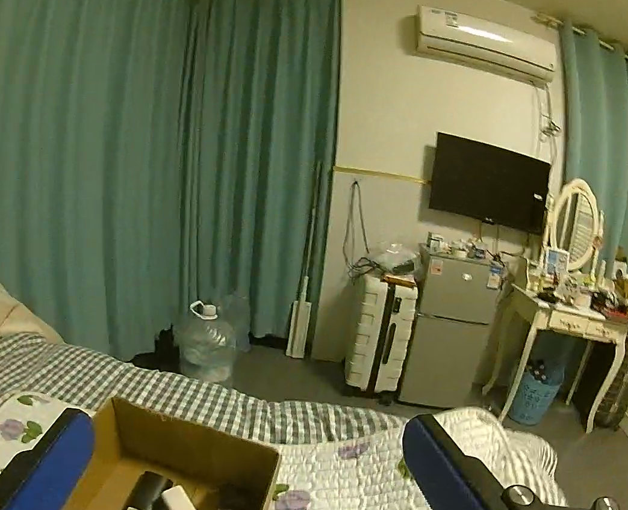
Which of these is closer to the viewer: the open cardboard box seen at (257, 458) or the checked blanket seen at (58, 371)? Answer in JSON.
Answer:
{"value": "open cardboard box"}
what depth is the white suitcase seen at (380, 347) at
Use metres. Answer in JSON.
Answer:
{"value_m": 1.78}
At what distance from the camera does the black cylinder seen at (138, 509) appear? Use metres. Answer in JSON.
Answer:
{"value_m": 0.32}
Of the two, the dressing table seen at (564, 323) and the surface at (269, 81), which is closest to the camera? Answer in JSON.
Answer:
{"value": "dressing table seen at (564, 323)"}
